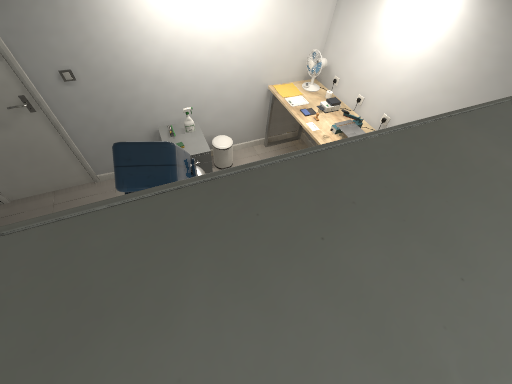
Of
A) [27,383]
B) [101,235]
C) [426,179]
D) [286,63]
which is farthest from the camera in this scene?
[286,63]

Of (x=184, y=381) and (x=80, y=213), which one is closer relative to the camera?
(x=184, y=381)

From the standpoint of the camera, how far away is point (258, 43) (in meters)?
2.25

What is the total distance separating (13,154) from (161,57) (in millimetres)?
1633

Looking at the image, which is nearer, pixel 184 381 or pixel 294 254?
pixel 184 381

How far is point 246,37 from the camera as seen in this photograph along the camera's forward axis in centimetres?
215.8

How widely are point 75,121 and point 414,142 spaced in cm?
265.0

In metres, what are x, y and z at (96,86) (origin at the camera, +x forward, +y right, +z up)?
(1.958, -1.374, 0.909)

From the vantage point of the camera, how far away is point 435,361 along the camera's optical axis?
169 mm

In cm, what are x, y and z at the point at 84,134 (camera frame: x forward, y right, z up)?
(221.2, -166.9, 56.0)

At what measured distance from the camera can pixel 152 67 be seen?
6.640 feet

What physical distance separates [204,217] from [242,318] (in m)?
0.10

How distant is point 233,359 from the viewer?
0.16 meters

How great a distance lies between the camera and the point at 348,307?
0.19m

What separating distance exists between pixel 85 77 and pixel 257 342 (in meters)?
2.46

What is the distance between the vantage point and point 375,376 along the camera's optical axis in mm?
161

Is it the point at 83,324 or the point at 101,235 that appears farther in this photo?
the point at 101,235

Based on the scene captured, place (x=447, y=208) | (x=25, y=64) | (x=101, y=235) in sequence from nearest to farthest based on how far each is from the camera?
(x=101, y=235)
(x=447, y=208)
(x=25, y=64)

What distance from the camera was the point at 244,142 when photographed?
3.16 meters

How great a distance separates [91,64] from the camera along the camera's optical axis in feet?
6.01

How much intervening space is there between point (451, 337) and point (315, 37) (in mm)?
2916

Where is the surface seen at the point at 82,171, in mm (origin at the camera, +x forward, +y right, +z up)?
(2495, -1905, 225)

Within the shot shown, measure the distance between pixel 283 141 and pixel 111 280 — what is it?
3.31 metres
